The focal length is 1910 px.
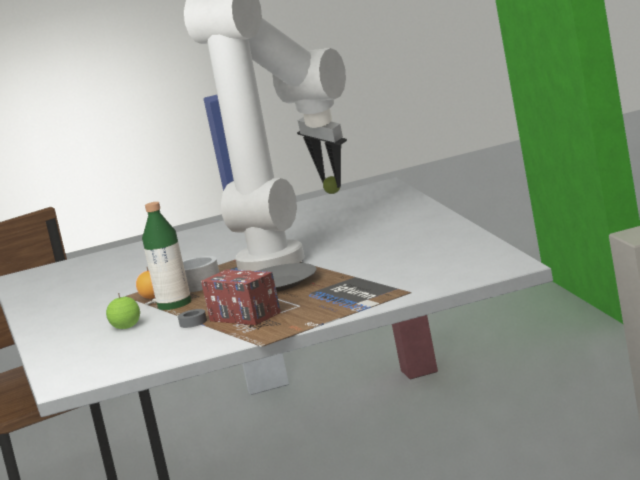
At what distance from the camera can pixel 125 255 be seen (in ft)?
14.316

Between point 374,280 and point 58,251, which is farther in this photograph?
point 58,251

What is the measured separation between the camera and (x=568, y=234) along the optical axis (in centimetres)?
617.4

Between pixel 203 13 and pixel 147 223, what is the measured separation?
0.440 metres

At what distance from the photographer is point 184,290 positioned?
3836 millimetres

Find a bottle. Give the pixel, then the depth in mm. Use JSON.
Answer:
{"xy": [164, 260], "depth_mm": 3806}

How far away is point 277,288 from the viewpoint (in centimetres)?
378.8

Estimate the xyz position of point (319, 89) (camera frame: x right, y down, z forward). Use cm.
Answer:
(-0.1, -31.7, 403.5)

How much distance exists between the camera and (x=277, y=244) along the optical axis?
13.017 feet

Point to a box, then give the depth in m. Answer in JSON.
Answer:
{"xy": [241, 297], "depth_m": 3.608}

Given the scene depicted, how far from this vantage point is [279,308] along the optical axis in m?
3.650

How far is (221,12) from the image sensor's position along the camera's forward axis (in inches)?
150.93

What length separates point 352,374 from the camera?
5938 millimetres

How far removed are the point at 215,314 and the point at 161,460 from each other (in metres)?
1.278

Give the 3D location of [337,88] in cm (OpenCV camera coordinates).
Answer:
(3.7, -32.3, 408.0)

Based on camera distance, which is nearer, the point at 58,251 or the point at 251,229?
the point at 251,229

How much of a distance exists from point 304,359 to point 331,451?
0.884 metres

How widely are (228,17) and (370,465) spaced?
1.732 meters

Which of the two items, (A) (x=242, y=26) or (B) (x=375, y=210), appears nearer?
(A) (x=242, y=26)
